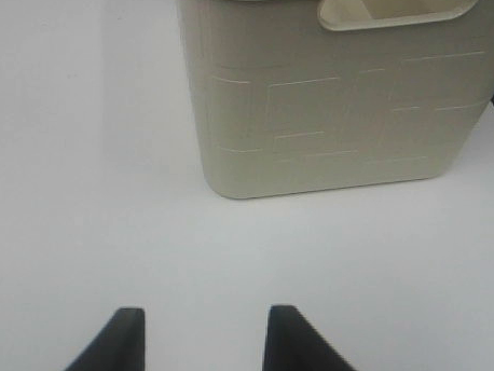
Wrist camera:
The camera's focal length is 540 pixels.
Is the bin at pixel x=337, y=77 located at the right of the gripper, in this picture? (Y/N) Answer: Y
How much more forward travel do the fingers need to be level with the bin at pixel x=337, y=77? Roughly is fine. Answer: 9 in
